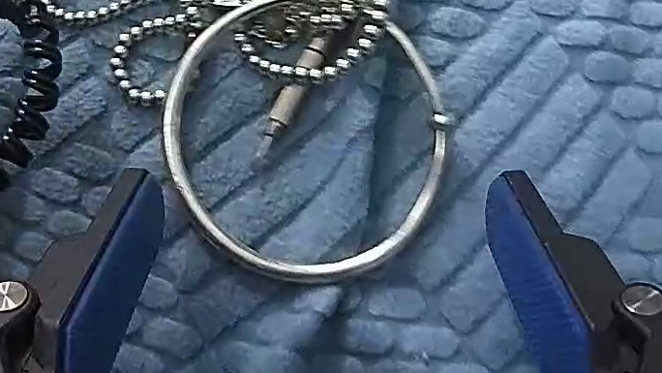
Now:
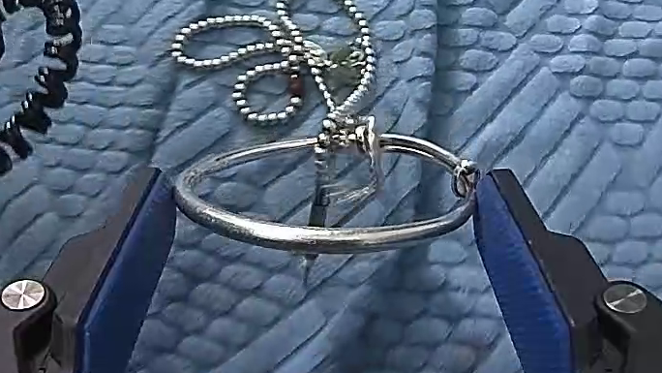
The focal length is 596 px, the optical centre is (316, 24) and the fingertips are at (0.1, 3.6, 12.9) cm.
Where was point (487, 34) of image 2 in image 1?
out of view
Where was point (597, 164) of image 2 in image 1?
[618, 178]
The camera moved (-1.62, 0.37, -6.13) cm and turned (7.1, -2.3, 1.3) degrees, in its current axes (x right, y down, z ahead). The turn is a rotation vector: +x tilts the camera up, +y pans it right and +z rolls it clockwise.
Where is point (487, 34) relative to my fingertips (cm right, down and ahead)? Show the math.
In image 1: out of view, so can't triangulate
Estimated depth: about 20.8 cm
Right of the camera = (x - centre x) * depth / focal length = (487 - 316) * 20.8 / 596 = 6.0 cm
Down from the camera = (y - centre y) * depth / focal length = (34 - 24) * 20.8 / 596 = 0.3 cm
From the fingertips = (right, down, depth) - fingertips = (6.0, 0.3, 20.8) - (0.1, 3.6, 12.9) = (5.9, -3.3, 7.9) cm
If I closed now, would that point be between the fingertips? no
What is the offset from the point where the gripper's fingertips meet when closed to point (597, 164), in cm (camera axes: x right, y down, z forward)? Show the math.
In image 1: (618, 178)
Lens distortion: large, but it has little effect on this depth
Corrected for the turn = (618, 178) rotated by (-7.1, 2.3, -1.3) degrees = (667, 257)
Shift in y = 257 - 164 = 93 px
Pixels from centre = 257 - 24 = 233 px
Depth = (focal length * move down - pixels from centre * move ahead) / shift = (596 * 0.37 - 233 * (-6.13)) / 93 = (220.52 - (-1428.29)) / 93 = 1648.81 / 93 = 17.7 cm
Right of the camera: about 9.3 cm
Down from the camera: about 4.6 cm
From the fingertips = (right, down, depth) - fingertips = (9.3, 4.6, 17.7) - (0.1, 3.6, 12.9) = (9.2, 1.0, 4.8) cm
If I closed now, would that point be between the fingertips? no
